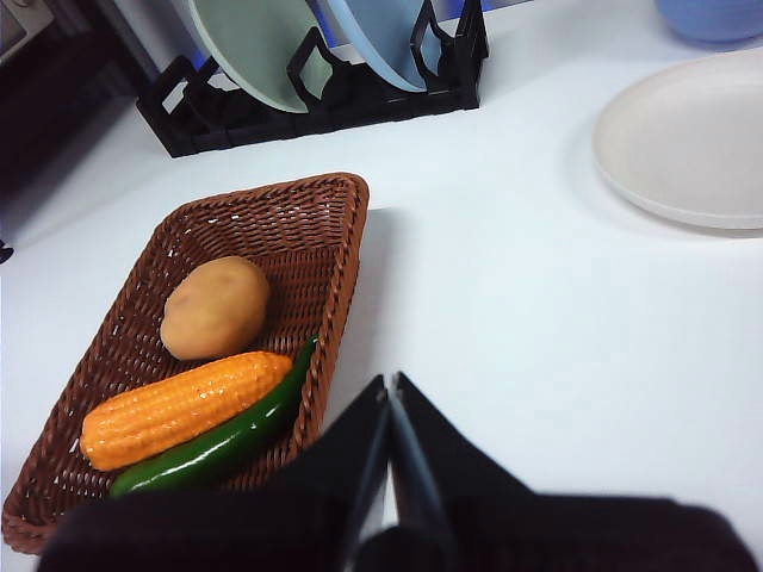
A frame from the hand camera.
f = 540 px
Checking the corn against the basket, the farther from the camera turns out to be the basket.
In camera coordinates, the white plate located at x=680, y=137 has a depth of 17 inches.
